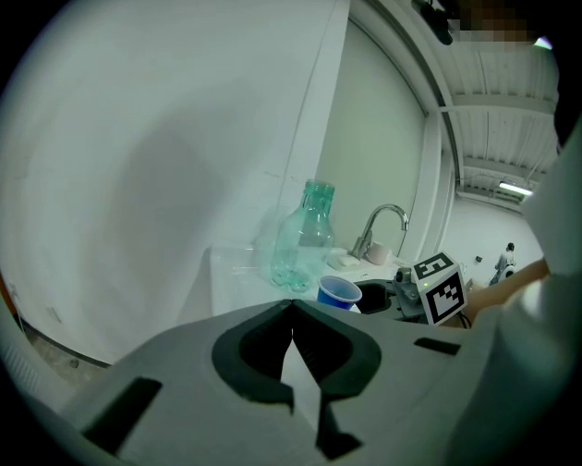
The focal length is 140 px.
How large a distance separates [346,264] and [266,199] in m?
0.328

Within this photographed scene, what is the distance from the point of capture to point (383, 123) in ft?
2.322

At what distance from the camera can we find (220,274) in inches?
10.18

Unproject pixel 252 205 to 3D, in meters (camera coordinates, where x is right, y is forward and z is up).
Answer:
(-0.099, 0.348, 0.070)

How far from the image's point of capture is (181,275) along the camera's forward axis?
31.0cm

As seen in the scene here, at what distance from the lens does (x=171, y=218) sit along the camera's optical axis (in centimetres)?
26.8

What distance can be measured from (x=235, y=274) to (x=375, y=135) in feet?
3.448

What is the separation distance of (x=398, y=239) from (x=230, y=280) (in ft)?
5.466

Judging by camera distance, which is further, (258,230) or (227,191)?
(258,230)

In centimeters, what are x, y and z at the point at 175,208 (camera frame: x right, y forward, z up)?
(-26.9, 26.6, 5.7)

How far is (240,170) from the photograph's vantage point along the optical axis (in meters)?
0.310

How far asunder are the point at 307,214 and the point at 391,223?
1.180 metres

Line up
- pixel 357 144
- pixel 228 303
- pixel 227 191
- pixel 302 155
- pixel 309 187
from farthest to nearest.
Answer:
1. pixel 357 144
2. pixel 302 155
3. pixel 227 191
4. pixel 309 187
5. pixel 228 303

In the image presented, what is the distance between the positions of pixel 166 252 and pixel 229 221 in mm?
184

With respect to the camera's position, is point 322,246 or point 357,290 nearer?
point 357,290

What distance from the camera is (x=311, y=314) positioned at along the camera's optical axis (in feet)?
0.269

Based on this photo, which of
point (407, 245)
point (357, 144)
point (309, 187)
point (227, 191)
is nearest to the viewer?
point (309, 187)

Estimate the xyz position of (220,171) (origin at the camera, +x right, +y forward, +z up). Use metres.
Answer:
(-0.165, 0.290, 0.144)

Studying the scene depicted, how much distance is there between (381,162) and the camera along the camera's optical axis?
2.578 feet

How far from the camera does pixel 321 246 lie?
0.967 feet

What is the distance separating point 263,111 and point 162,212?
13.73 inches

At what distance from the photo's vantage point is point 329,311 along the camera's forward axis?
0.280 feet

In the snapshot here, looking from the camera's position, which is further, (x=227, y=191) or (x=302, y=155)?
(x=302, y=155)
